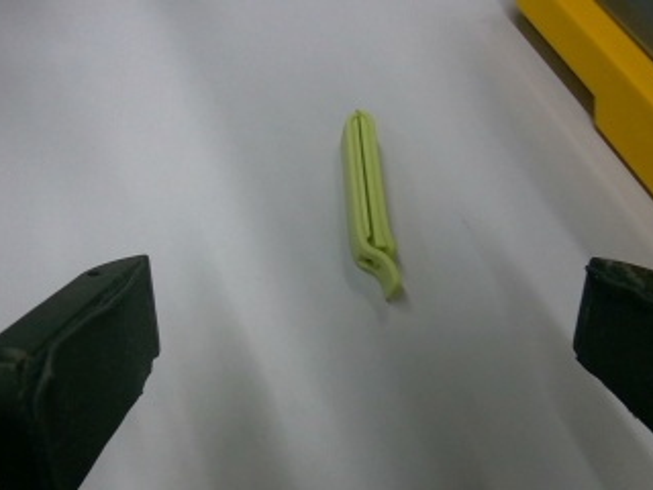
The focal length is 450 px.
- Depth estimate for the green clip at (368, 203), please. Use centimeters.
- The green clip at (368, 203) sits about 14.2 cm away.
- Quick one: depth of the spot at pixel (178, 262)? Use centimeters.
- I'd say 13.8 cm.
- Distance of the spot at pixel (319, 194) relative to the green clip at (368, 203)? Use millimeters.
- About 20 mm apart.
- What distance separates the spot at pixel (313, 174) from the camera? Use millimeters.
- It's about 158 mm away.
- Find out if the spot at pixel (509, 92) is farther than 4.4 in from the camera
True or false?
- True
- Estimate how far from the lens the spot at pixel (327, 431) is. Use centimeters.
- The depth is 12.2 cm.
